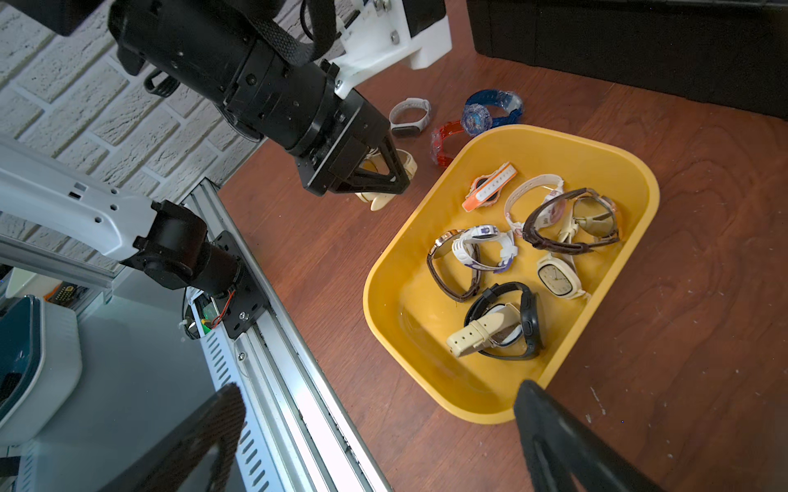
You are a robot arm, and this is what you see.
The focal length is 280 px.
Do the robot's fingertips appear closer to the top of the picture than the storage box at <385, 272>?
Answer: no
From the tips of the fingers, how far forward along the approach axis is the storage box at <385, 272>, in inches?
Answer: about 7.1 inches
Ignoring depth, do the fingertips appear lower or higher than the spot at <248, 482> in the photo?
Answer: higher
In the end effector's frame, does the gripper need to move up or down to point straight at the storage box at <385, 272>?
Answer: down
